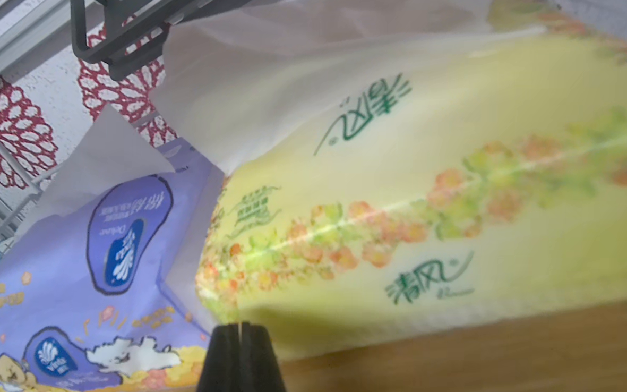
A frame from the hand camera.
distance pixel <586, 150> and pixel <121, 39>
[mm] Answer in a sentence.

A string stretched from pixel <586, 150> to pixel <121, 39> would measure 312mm.

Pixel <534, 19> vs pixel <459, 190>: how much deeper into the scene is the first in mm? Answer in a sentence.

The difference in camera distance, pixel <534, 19> minus pixel <459, 190>, is 25mm.

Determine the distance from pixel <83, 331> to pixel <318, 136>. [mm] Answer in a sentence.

The distance separating pixel <83, 331> and pixel <318, 136> is roughly 103mm.

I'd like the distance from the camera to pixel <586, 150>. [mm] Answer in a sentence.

From where the picture was taken, pixel <586, 150> is about 81mm away.

